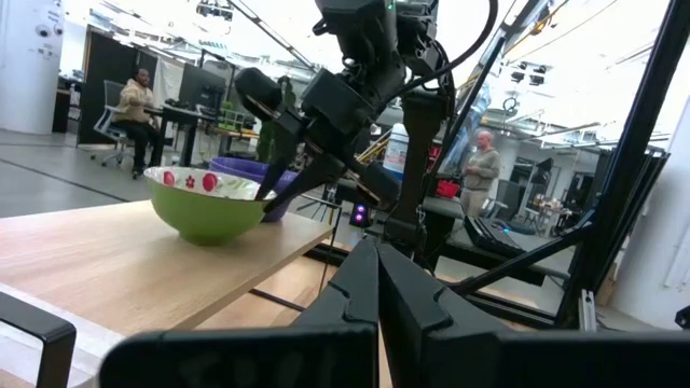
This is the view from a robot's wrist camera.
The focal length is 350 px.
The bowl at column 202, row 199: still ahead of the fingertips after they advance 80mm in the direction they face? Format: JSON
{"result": true}

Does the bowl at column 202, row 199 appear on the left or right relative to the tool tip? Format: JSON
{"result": "left"}

